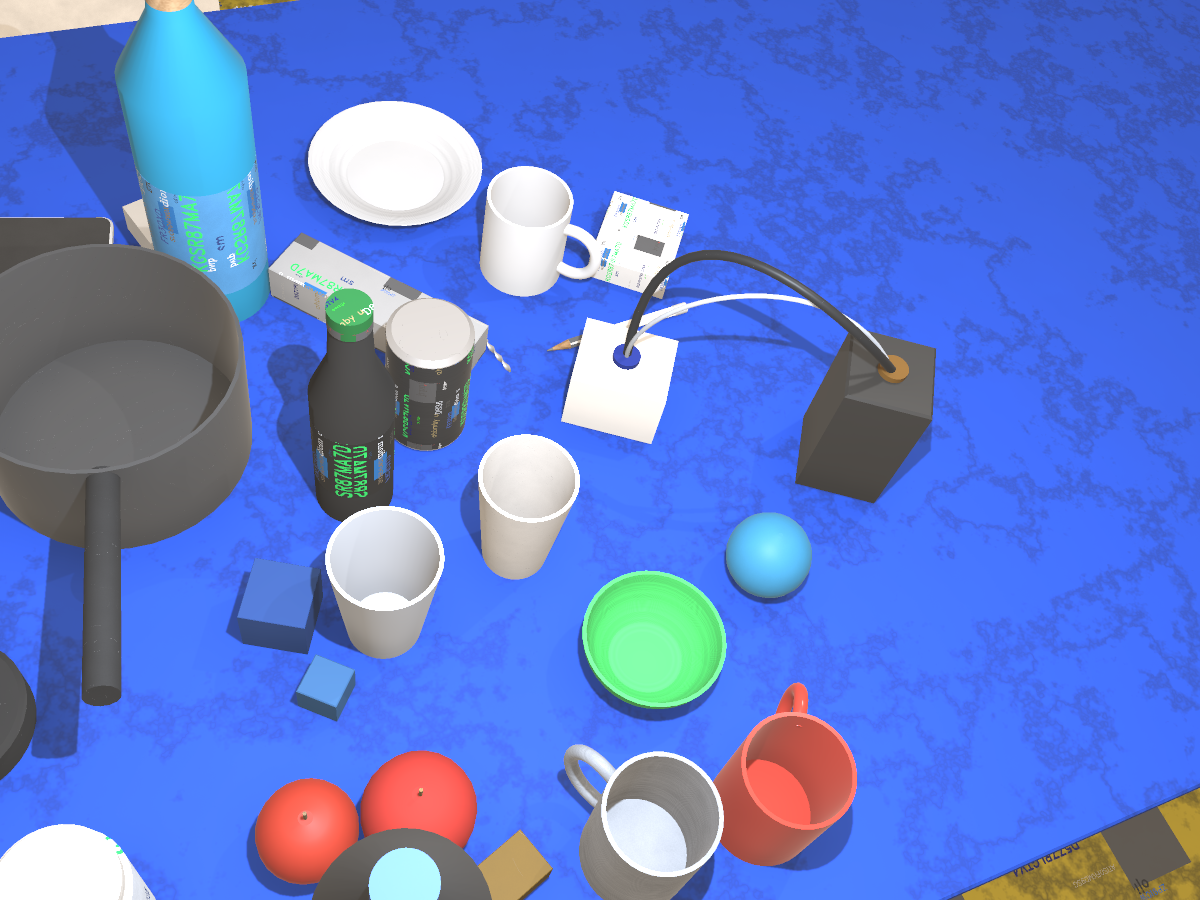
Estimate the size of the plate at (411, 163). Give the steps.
Actual size ~ 15.8 cm
Edge pixels: (308, 163), (481, 163)
Apparent size = 481 - 308 = 173 px
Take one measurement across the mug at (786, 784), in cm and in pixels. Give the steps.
Actual size ~ 11.6 cm
Edge pixels: (730, 852), (834, 729)
Apparent size = sqrt((834 - 730)**2 + (852 - 729)**2) = 161 px
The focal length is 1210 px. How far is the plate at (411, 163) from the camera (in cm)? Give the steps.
Distance = focal length * actual size / apparent size = 1210 * 15.8 / 173 = 110.5 cm
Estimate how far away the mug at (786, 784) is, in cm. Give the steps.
Distance = focal length * actual size / apparent size = 1210 * 11.6 / 161 = 87.2 cm
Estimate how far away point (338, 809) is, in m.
0.770
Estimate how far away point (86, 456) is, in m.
0.930
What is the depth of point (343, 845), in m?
0.766
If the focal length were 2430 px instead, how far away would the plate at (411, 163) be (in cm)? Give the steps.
Distance = focal length * actual size / apparent size = 2430 * 15.8 / 173 = 221.9 cm
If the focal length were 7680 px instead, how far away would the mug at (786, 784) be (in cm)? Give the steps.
Distance = focal length * actual size / apparent size = 7680 * 11.6 / 161 = 553.3 cm
